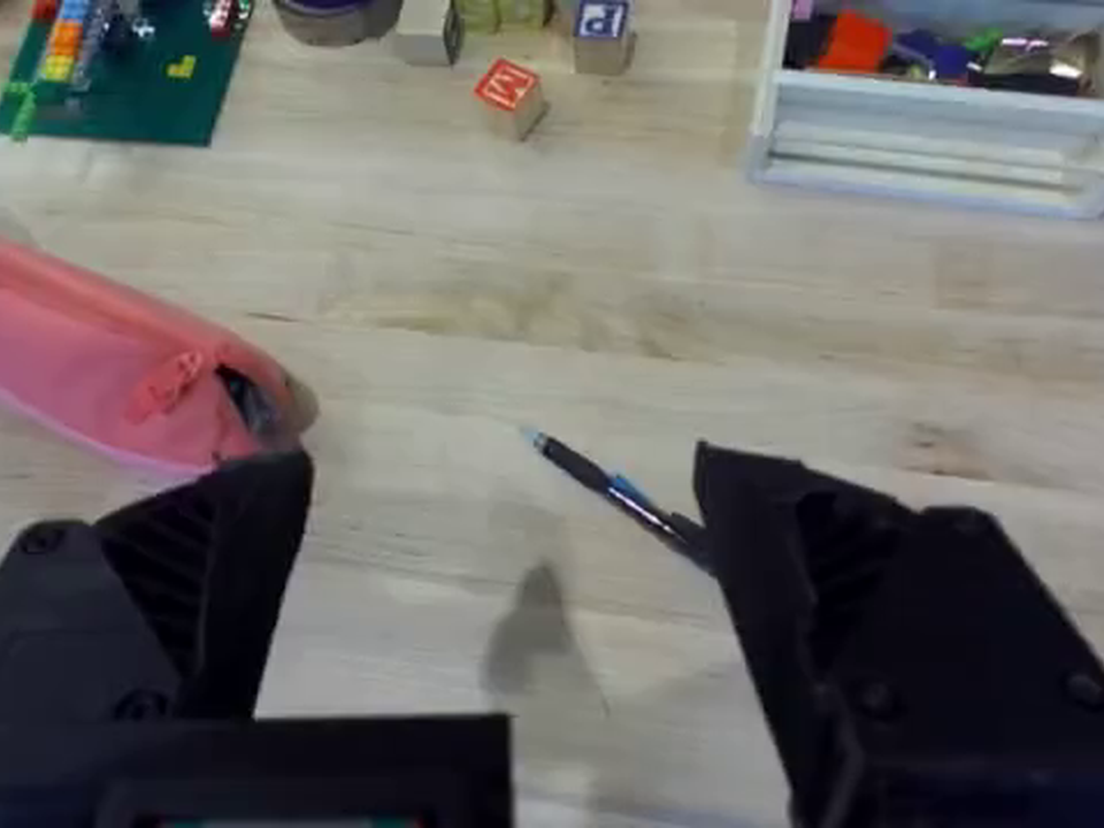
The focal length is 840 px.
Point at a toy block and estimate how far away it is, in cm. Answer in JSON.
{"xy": [511, 90], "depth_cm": 48.3}
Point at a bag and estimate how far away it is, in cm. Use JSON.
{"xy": [143, 380], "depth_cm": 40.4}
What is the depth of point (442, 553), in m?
0.433
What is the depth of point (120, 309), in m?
0.405
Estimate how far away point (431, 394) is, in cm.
46.3
